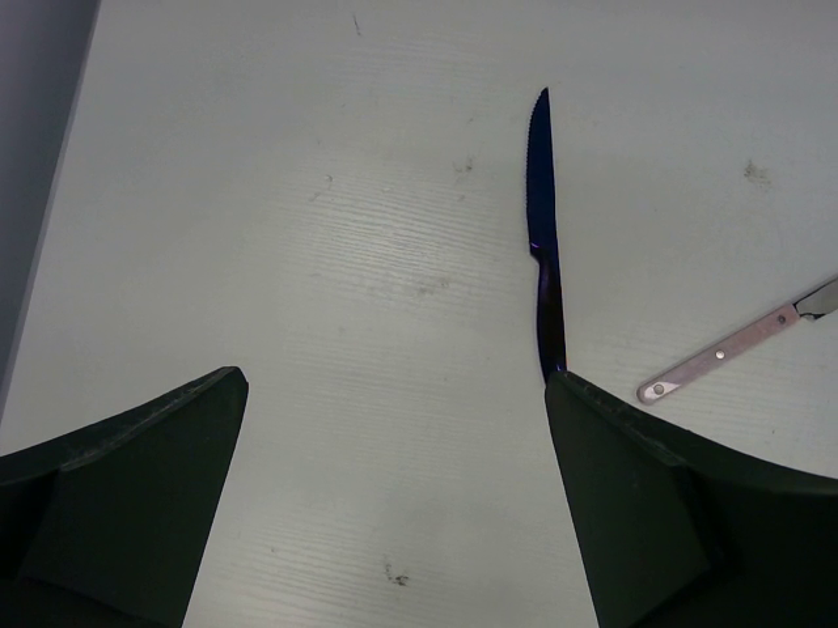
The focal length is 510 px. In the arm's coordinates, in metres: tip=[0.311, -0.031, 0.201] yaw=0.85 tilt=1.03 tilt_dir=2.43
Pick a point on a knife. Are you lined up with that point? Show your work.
Knife: pixel (819, 304)
Where the gripper would land if lowered straight down: (408, 390)
Offset right in the image: about 0.267 m
Offset up in the image: about 0.057 m
Image right, in the arm's axes = (cos(yaw), sin(yaw)) = (cos(0.85), sin(0.85)) = (0.660, 0.751)
Image up, in the arm's axes = (-sin(yaw), cos(yaw)) = (-0.751, 0.660)
Move = offset right * image right + offset up * image up = 0.267 * (0.660, 0.751) + 0.057 * (-0.751, 0.660) = (0.133, 0.238) m
Goal = tip + move = (0.311, -0.031) + (0.133, 0.238) = (0.444, 0.207) m
Length of the move = sqrt(0.133^2 + 0.238^2) = 0.273 m
Lined up (within 0.02 m)? 0.273 >= 0.02, so no
